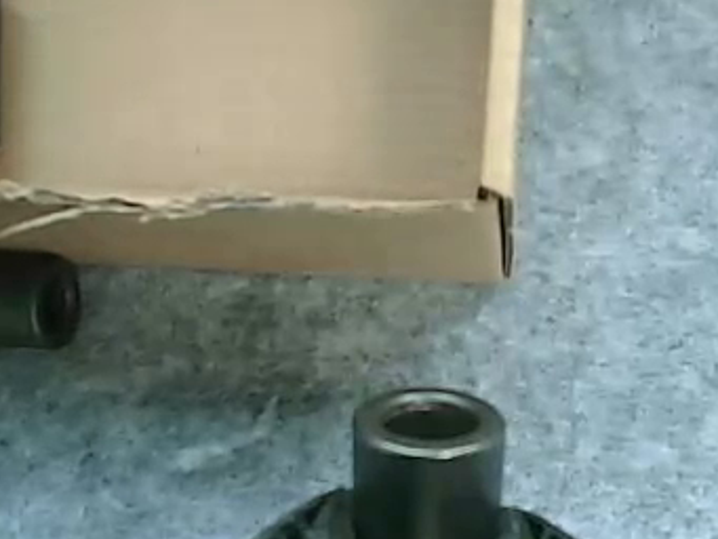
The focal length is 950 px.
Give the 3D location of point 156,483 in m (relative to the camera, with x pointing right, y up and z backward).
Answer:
(-0.040, -0.043, -0.194)

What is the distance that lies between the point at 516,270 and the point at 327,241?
45mm

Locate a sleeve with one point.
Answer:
(424, 476)

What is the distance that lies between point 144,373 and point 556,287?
0.086 m

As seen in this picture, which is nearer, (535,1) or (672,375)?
(672,375)

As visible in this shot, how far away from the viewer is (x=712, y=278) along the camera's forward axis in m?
0.186

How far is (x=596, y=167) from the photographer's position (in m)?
0.196

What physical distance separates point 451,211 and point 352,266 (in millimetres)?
45

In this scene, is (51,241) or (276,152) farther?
(276,152)

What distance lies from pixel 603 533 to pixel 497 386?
0.035 meters

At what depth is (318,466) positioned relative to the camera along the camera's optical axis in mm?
189

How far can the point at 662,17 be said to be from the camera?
202 millimetres

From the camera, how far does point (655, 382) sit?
182 mm

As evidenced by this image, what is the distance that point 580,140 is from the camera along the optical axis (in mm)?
198

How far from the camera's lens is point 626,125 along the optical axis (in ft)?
0.646

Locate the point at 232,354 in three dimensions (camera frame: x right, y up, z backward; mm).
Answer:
(-26, -18, -198)

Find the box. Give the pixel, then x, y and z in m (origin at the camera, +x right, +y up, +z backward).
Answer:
[205, 230], at (-0.026, 0.006, -0.165)

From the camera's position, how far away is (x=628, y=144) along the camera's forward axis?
7.71 inches

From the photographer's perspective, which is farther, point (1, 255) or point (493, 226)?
point (1, 255)
